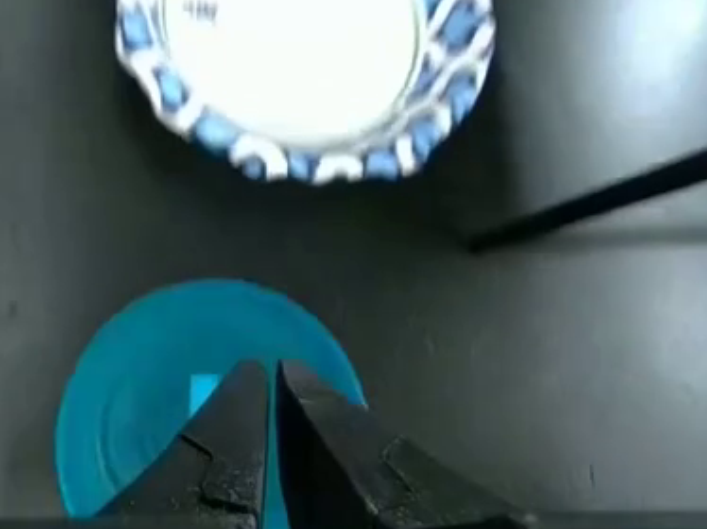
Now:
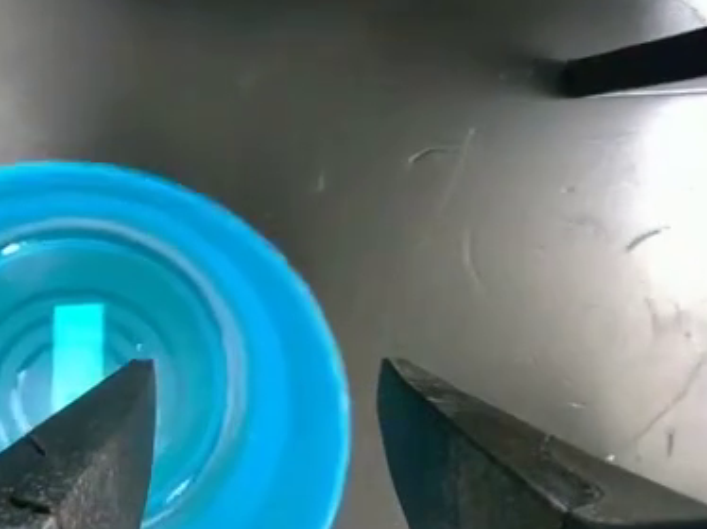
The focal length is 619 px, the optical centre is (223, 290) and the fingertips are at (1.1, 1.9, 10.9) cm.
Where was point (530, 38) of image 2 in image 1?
[454, 221]
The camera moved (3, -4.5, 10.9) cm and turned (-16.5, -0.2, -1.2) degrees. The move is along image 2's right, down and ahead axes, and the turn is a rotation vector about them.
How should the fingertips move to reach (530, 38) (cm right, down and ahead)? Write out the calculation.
Same point in image 1: (454, 221)
Lens distortion: small
Without the rotation = (454, 221) rotated by (16.5, 0.2, 1.2) degrees = (478, 34)
Disparity in x = 478 - 530 = -52 px
Pixels from centre = 478 - 223 = 255 px
Depth = (focal length × move right - pixels from centre × move ahead) / disparity = (619 × 3 - 255 × 10.9) / (-52) = (1857 - 2779.5) / (-52) = -922.5 / (-52) = 17.7 cm
Right of the camera ≈ 8.9 cm
Down from the camera ≈ -7.3 cm
From the fingertips = (right, down, depth) - fingertips = (8.9, -7.3, 17.7) - (1.1, 1.9, 10.9) = (7.8, -9.2, 6.8) cm
Would closing now pinch that exact spot? no
